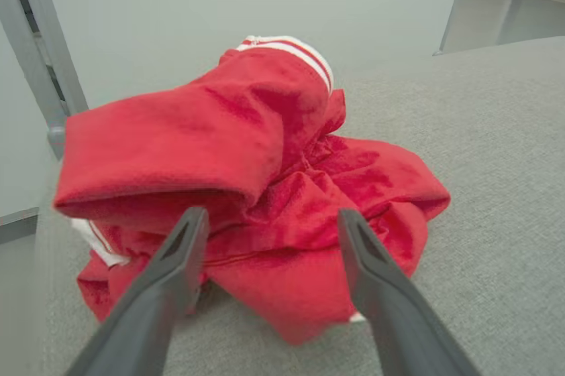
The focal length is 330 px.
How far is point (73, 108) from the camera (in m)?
0.608
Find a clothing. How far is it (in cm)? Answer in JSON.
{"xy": [247, 171], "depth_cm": 14.0}
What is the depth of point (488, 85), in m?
0.413
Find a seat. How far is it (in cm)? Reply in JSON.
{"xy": [535, 185], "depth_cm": 26.1}
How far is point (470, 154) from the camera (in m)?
0.291
